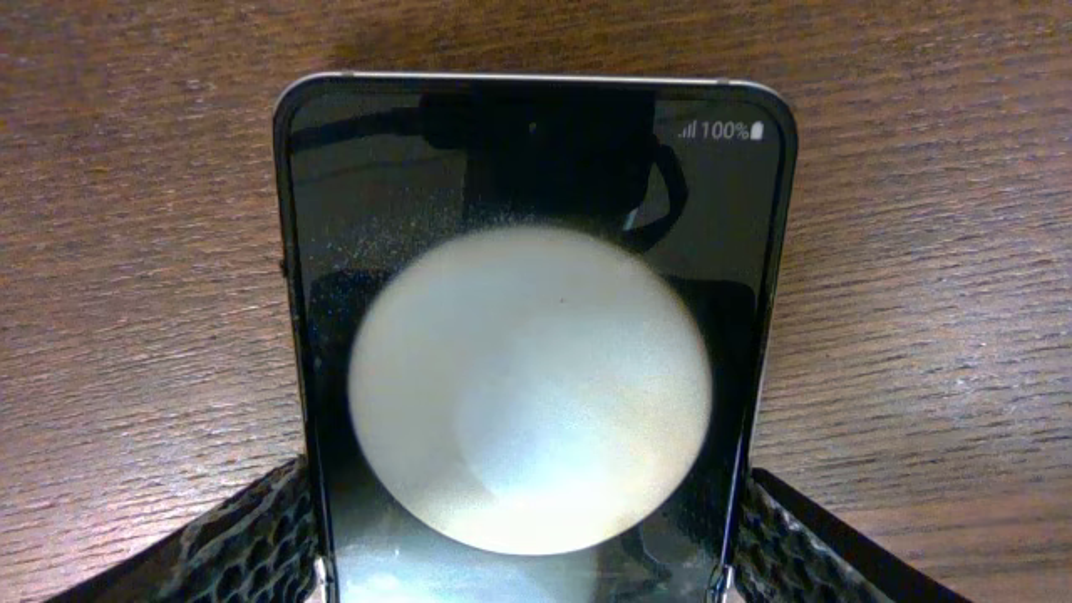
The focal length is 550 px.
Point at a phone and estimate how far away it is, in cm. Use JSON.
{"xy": [642, 161], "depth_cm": 7.9}
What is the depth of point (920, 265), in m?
0.09
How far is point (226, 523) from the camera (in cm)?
7.0
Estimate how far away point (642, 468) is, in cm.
9.0
